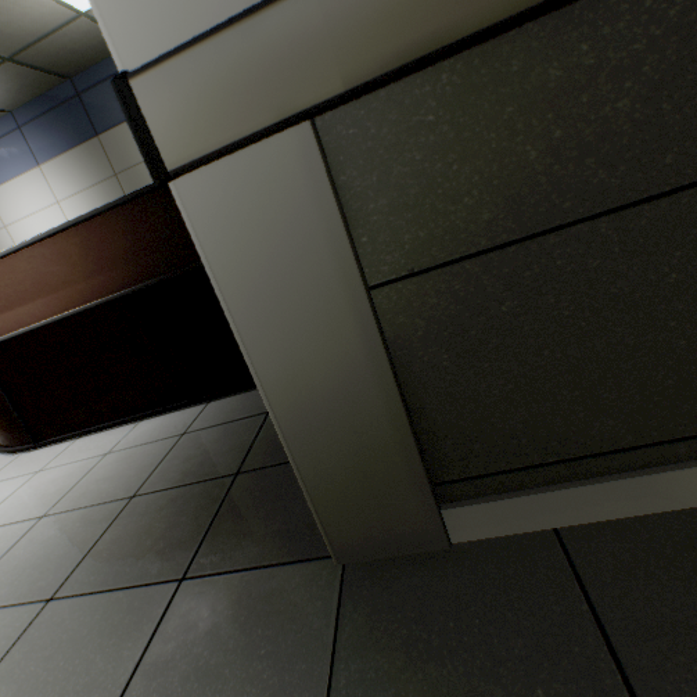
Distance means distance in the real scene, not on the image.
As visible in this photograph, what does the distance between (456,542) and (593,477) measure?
13.2 inches

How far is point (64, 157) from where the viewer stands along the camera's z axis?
5.67 m

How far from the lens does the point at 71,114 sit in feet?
18.0

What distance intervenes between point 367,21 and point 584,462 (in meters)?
0.93

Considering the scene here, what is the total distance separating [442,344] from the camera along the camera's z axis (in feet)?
3.03

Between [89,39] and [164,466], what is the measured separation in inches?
203

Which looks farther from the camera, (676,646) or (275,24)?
(676,646)

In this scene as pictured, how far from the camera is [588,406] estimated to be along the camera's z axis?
0.95 m

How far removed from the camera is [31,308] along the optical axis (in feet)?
8.15

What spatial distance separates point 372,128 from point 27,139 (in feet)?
22.7

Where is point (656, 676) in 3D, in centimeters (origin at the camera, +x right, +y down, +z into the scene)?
(47, 51, 72)

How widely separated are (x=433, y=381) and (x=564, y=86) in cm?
56

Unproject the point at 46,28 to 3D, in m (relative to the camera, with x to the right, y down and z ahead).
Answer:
(-2.98, -3.14, 4.17)

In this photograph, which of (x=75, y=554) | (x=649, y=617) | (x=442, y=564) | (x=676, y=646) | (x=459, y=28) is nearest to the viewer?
(x=459, y=28)

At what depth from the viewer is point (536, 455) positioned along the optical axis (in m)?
1.00

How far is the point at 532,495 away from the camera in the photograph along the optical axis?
1.01 meters

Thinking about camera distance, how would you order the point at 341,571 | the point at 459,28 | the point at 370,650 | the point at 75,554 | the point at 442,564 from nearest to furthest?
1. the point at 459,28
2. the point at 370,650
3. the point at 442,564
4. the point at 341,571
5. the point at 75,554

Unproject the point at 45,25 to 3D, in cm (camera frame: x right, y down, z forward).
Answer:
(-296, -313, 412)

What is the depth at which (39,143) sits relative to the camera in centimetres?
563

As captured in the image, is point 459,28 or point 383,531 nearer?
point 459,28

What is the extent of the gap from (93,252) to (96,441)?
114 centimetres

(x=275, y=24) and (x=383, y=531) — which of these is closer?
(x=275, y=24)

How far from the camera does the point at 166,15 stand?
0.72 m
